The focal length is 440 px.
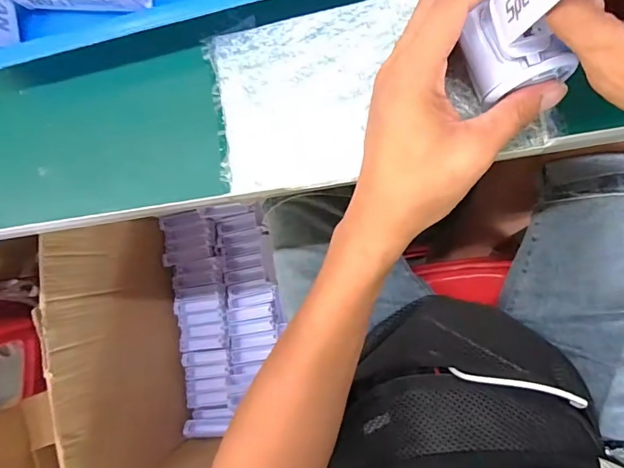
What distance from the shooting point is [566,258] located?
424 mm

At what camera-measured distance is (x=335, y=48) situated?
0.303 m

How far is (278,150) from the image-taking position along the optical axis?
1.026 feet

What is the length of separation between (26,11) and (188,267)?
0.753m

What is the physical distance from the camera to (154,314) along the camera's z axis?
1.009 m

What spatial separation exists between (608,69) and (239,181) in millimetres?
234

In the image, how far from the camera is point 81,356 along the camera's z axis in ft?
2.746

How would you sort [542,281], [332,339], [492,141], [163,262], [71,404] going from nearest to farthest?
[492,141] → [332,339] → [542,281] → [71,404] → [163,262]

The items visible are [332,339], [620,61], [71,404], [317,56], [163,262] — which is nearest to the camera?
[620,61]

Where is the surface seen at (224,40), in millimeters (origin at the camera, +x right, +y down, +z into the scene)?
(-63, -142, 327)

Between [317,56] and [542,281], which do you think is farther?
[542,281]

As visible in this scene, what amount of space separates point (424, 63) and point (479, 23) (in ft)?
0.174

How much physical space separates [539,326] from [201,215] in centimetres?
74.5

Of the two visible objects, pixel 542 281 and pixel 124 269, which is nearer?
pixel 542 281

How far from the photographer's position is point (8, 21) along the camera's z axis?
0.355 meters

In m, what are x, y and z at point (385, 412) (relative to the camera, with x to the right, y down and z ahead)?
(0.065, 0.153, 0.389)

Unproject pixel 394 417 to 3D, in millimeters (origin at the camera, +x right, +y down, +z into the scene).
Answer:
(73, 157, 386)

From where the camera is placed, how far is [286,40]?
0.313m

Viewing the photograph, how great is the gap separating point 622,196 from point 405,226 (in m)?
0.290

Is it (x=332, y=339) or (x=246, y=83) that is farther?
(x=246, y=83)

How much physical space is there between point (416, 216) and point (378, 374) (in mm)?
216

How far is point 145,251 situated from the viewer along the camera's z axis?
0.989m

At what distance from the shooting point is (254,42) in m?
0.319
